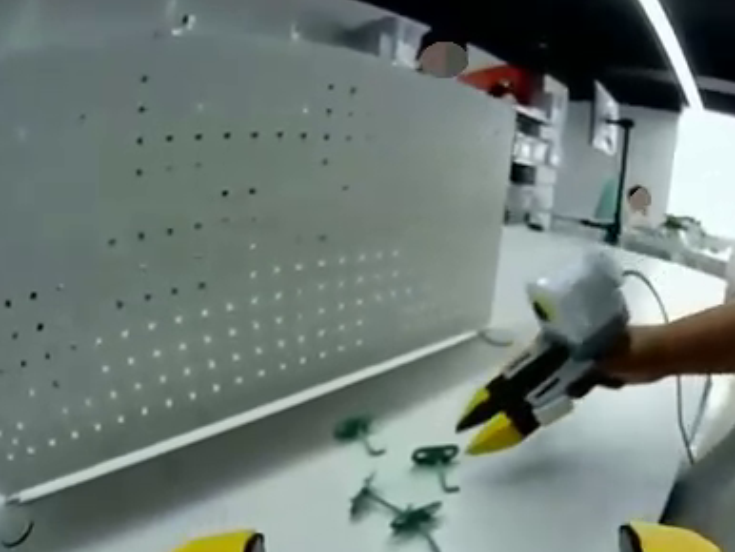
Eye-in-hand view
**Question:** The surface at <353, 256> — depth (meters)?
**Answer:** around 0.444 meters

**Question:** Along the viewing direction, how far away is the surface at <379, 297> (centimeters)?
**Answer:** around 48.3 centimeters

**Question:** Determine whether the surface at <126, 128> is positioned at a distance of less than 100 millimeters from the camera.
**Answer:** no

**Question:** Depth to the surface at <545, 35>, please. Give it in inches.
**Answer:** around 134.3 inches

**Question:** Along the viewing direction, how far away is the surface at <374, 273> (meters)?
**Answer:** around 0.469 meters

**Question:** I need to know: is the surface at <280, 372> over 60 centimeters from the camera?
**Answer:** no

